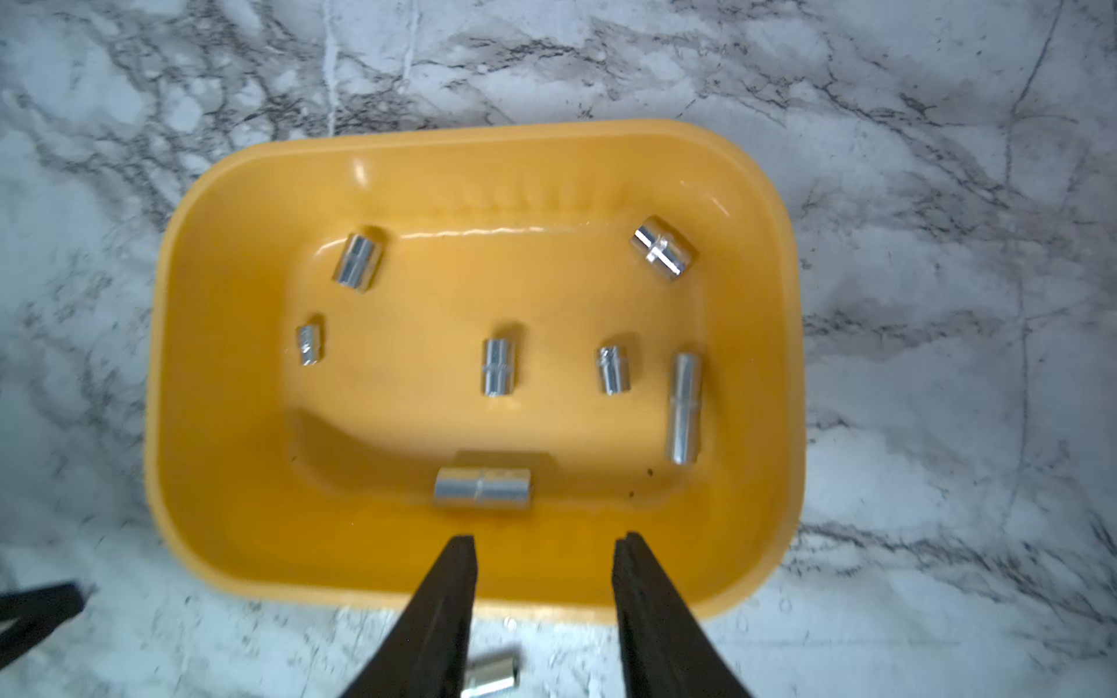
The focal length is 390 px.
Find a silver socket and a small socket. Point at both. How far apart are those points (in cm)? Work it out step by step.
Silver socket: pixel (684, 408), depth ≈ 18.1 cm
Small socket: pixel (362, 253), depth ≈ 19.9 cm
Gap in the image plane ≈ 17.2 cm
Depth gap = 19.9 - 18.1 = 1.8 cm
Distance = sqrt(gap in the image plane^2 + depth gap^2) = sqrt(17.2^2 + 1.8^2) = 17.3 cm
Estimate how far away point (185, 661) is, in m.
0.212
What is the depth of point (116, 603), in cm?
21.8
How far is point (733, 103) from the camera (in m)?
0.203
